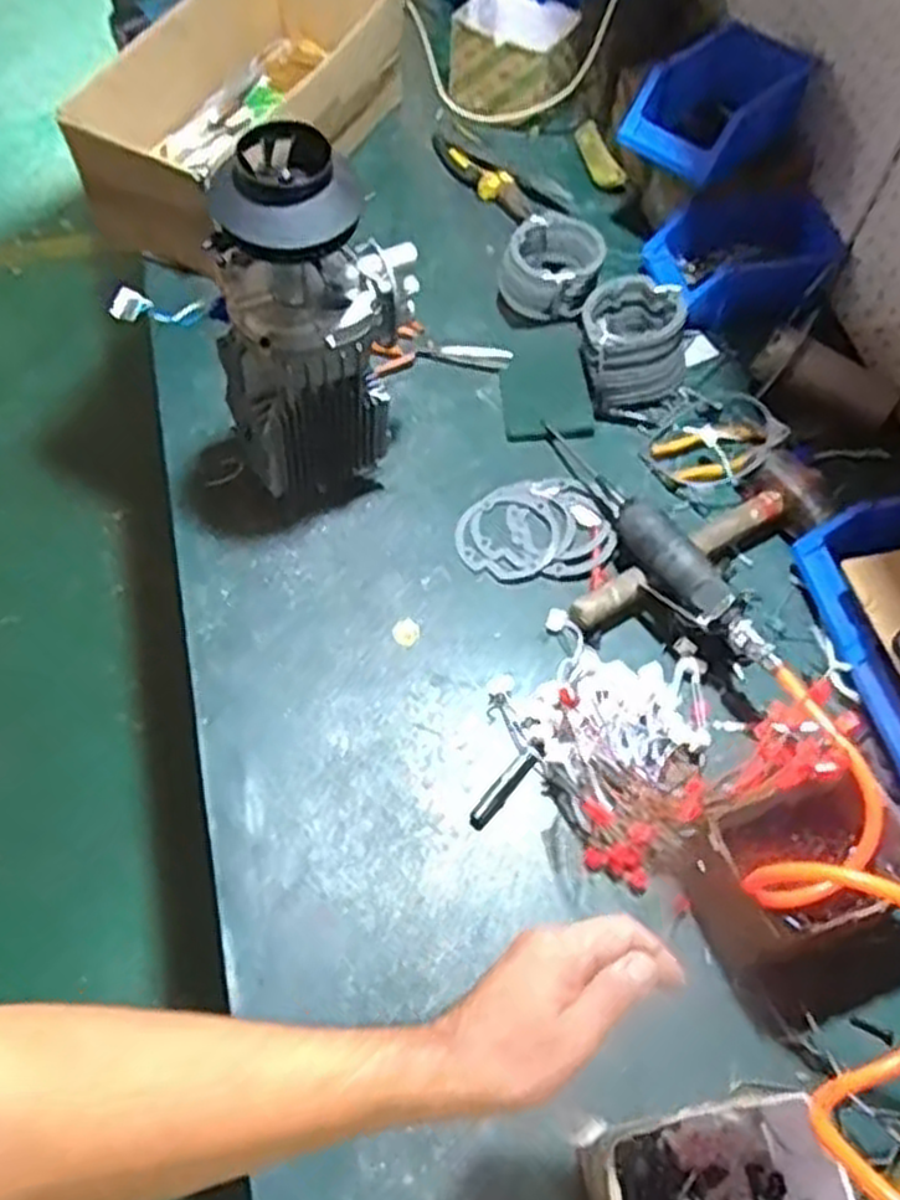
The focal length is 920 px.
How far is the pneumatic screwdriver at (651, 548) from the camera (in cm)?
83.5
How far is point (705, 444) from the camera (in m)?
0.903
